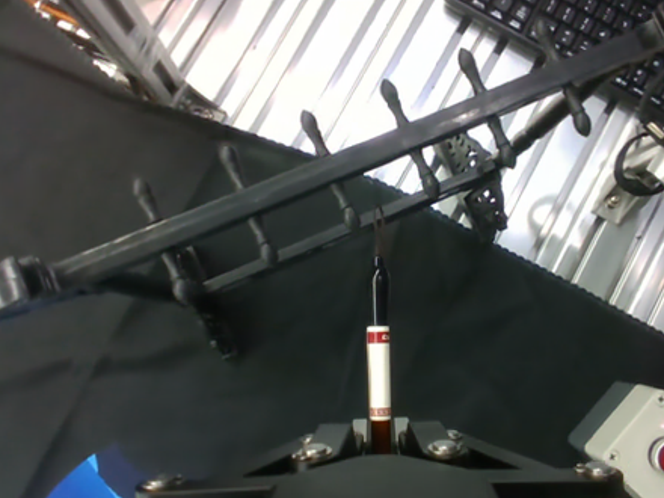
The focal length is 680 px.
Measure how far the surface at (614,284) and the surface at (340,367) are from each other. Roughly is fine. 27 cm
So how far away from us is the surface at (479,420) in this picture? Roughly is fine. 60 cm
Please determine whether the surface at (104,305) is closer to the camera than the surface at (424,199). Nope
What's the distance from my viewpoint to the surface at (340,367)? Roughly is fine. 60 cm
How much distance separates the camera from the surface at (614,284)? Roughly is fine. 62 cm
